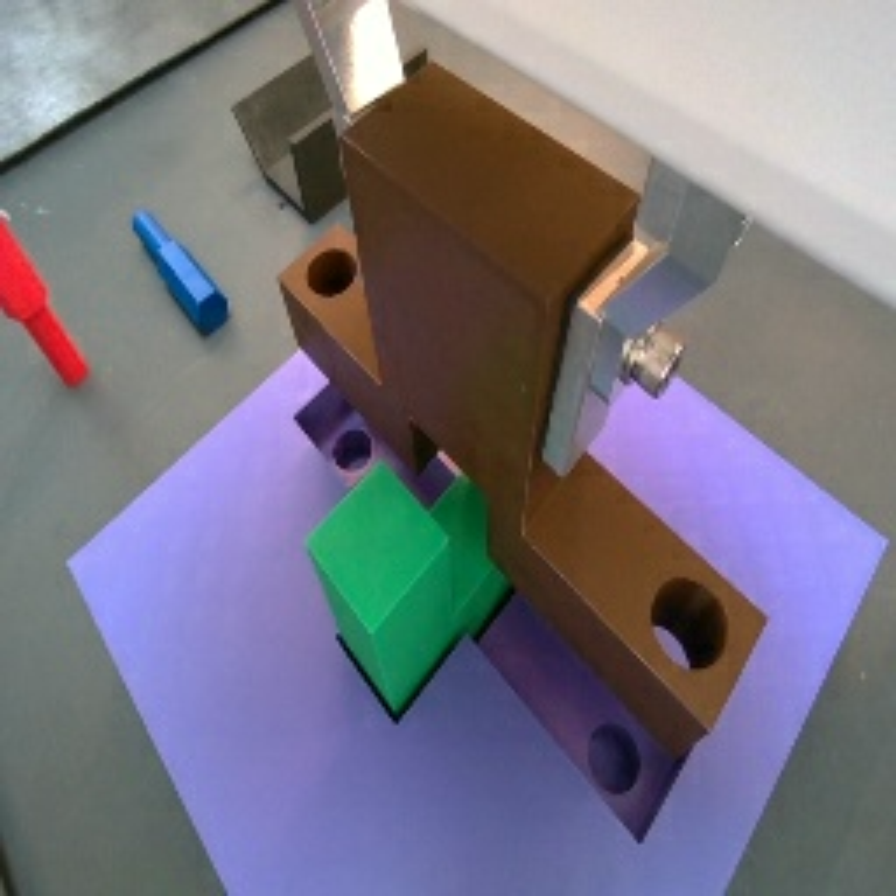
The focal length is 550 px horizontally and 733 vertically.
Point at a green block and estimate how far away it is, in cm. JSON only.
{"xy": [383, 568], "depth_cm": 15.3}
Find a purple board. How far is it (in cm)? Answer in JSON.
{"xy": [208, 600], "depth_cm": 21.1}
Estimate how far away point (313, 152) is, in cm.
36.3
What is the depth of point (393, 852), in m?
0.17
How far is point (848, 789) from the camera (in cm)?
21.9
